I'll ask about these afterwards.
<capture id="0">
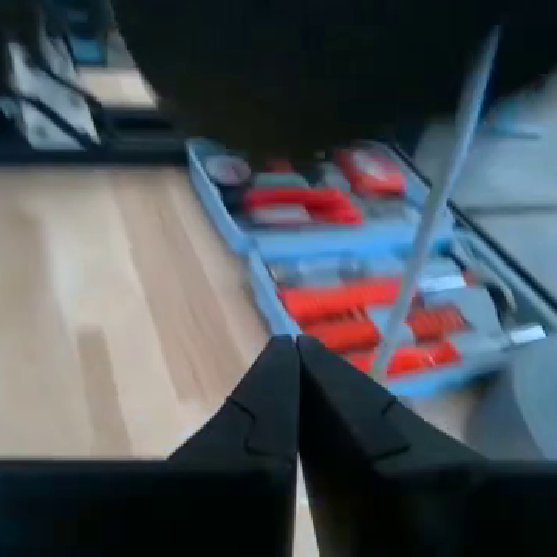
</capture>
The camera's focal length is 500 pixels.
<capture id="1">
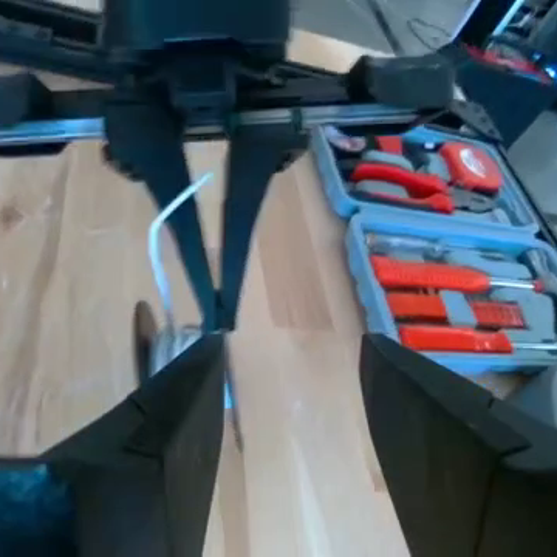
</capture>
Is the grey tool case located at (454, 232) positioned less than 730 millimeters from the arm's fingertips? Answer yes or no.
Yes.
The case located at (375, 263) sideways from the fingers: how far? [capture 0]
79 millimeters right.
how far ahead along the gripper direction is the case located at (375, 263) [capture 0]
~241 millimeters.
